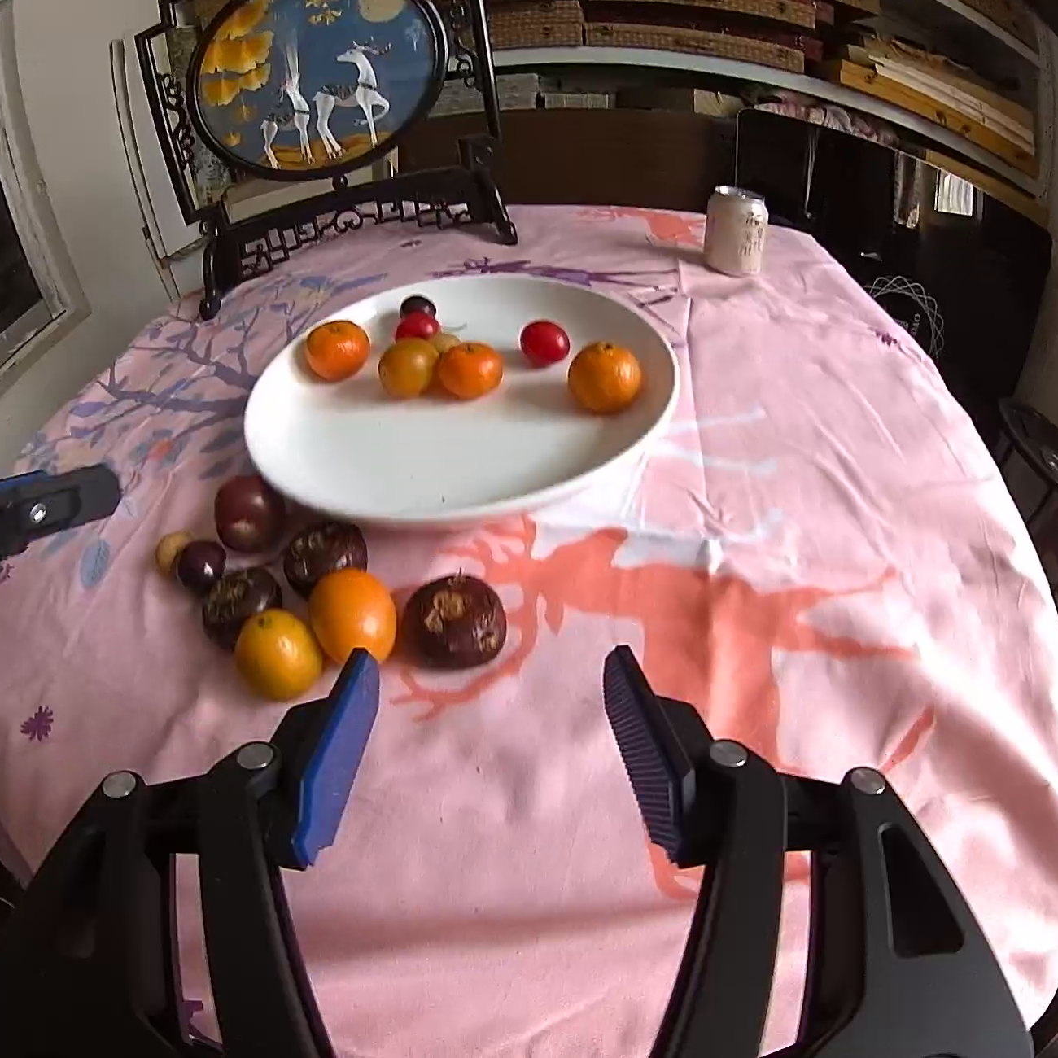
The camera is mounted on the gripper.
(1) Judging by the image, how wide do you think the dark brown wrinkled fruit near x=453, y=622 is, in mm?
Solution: 37mm
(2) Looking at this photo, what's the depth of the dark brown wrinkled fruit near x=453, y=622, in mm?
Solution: 184mm
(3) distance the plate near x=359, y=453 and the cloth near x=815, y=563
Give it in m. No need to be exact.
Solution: 0.24m
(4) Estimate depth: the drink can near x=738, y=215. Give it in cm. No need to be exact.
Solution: 37cm
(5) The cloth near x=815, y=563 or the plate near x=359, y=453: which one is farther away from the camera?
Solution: The plate
